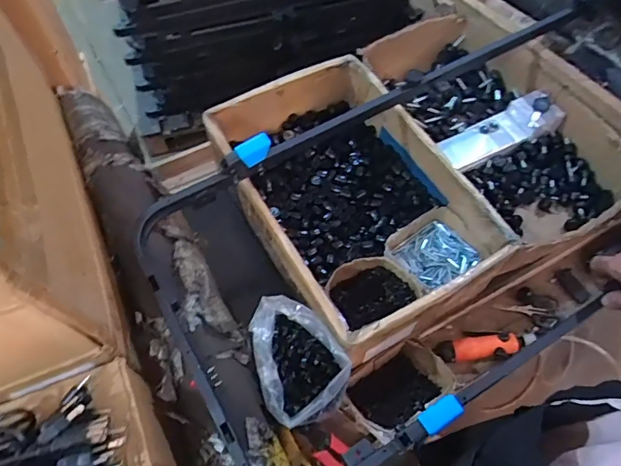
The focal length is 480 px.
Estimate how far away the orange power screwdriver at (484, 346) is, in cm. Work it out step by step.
Edge pixels: (433, 352), (536, 337)
Real size across the view ≈ 19.2 cm
Size in pixels = √((536 - 433)² + (352 - 337)²) = 104 px
Distance from the camera = focal length · real size / size in pixels = 480 · 19.2 / 104 = 88.6 cm
